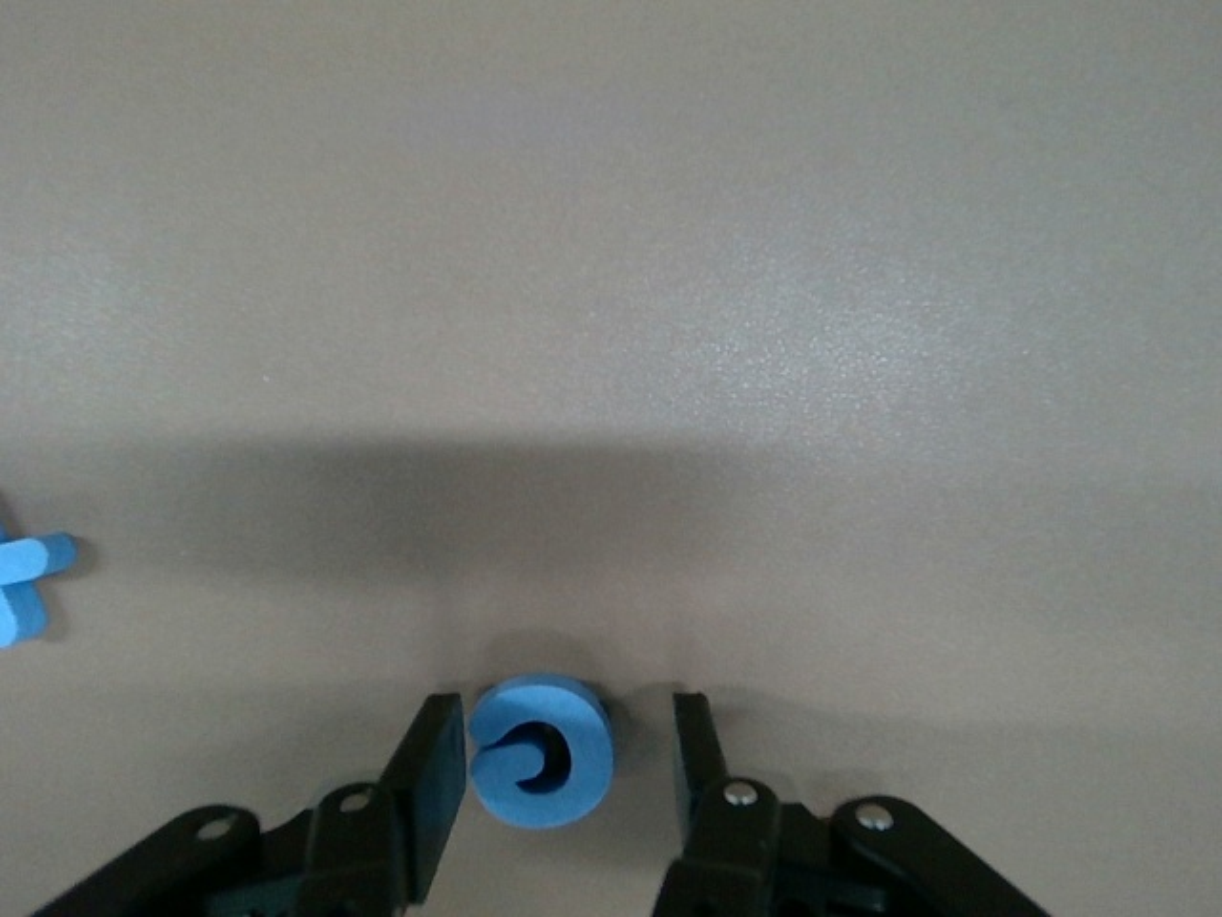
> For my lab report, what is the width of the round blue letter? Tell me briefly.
3.0 cm wide.
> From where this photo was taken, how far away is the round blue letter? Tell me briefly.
About 15.5 cm.
